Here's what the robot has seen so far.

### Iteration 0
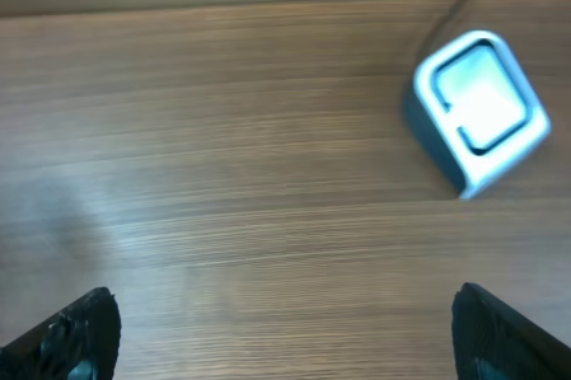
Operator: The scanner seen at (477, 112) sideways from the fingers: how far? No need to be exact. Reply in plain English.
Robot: The left/right gap between the gripper fingers and the scanner seen at (477, 112) measures 6 in right.
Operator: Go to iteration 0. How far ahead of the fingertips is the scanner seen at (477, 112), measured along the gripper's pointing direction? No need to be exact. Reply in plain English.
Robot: Only counting the approach direction, the scanner seen at (477, 112) is forward of the fingertip plane by 10 in.

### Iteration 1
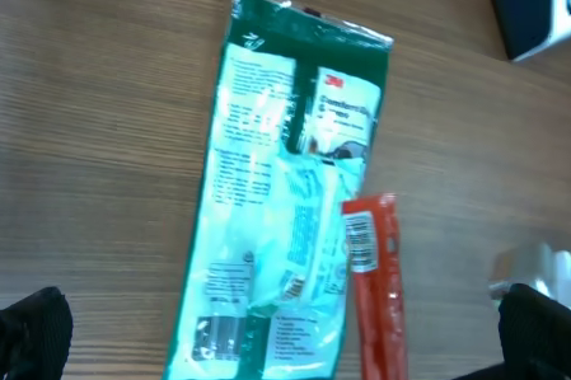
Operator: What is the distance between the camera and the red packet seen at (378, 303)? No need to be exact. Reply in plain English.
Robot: Judging by eye, the red packet seen at (378, 303) is 9 in from the camera.
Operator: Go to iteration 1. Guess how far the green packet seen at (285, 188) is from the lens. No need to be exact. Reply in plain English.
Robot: From the lens, the green packet seen at (285, 188) is about 11 in away.
